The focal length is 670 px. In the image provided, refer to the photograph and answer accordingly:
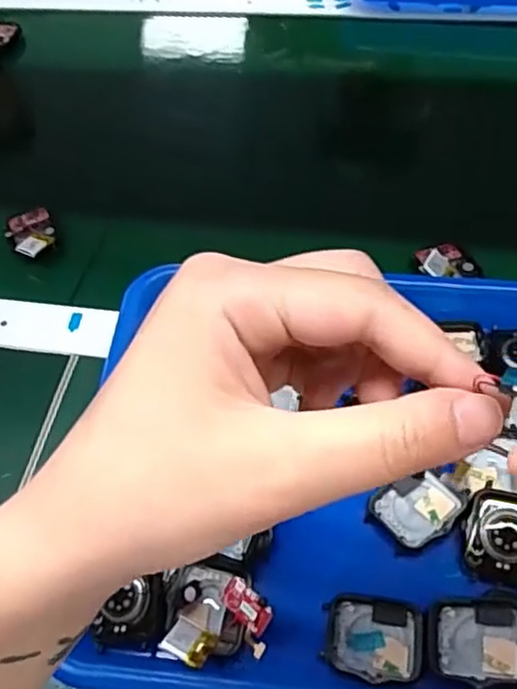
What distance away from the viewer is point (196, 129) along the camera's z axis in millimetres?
910

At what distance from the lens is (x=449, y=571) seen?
0.33 metres

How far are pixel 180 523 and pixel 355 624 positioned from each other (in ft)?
0.64

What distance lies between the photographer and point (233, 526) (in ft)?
0.49

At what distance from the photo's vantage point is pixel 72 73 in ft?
2.57

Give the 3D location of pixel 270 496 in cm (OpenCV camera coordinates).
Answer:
(0.2, 3.3, 14.4)

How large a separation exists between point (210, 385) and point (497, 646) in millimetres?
220

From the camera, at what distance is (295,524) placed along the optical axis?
0.34m

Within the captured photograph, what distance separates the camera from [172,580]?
1.021ft

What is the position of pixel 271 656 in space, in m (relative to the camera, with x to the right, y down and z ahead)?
(0.005, 0.145, 0.303)

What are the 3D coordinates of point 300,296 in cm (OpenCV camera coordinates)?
(0.9, -1.1, 15.9)

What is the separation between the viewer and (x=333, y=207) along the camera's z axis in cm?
109.1

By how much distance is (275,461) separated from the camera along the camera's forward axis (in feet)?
0.47

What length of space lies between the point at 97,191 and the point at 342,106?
39.1 centimetres

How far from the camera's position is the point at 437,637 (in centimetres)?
30.0

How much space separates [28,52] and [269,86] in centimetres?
33.4
